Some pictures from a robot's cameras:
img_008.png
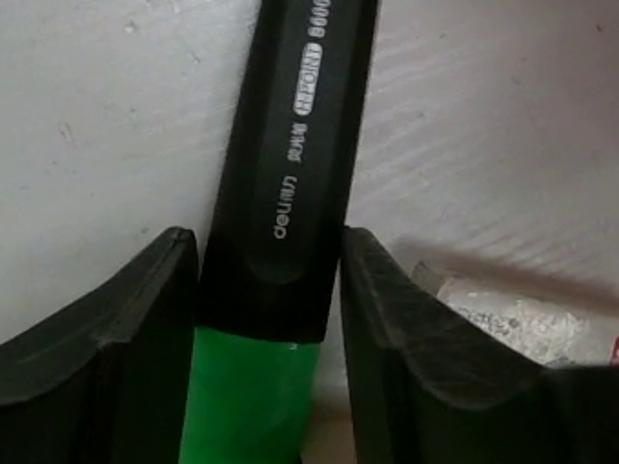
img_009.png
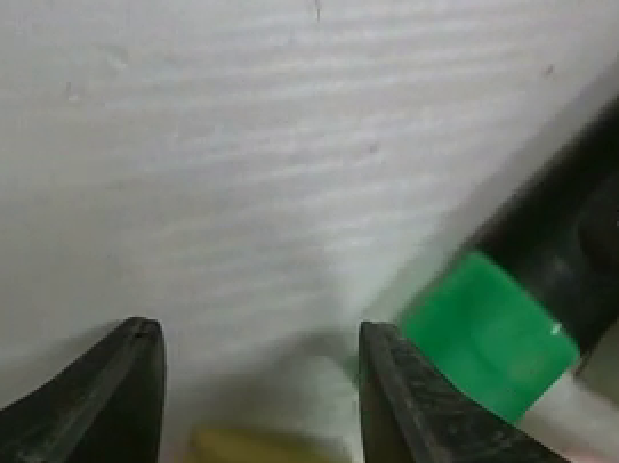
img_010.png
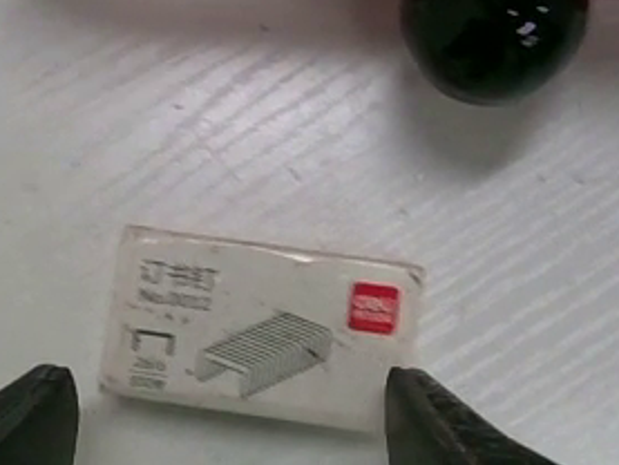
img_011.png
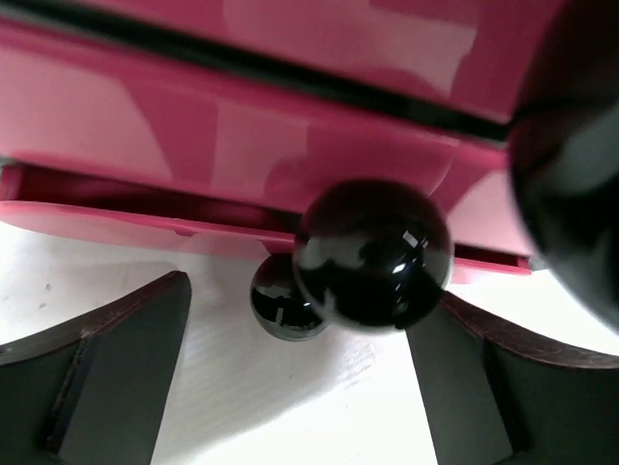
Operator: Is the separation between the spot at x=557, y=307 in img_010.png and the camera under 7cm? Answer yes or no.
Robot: No
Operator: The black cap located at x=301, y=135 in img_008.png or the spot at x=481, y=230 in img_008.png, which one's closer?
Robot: The black cap located at x=301, y=135 in img_008.png is nearer.
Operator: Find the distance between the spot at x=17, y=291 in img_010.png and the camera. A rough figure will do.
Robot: Depth: 17cm.
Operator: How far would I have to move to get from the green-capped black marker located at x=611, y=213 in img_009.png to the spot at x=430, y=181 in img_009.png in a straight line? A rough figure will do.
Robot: It comes to 3cm.
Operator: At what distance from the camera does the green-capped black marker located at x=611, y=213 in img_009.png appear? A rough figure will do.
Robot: It's about 16cm away.
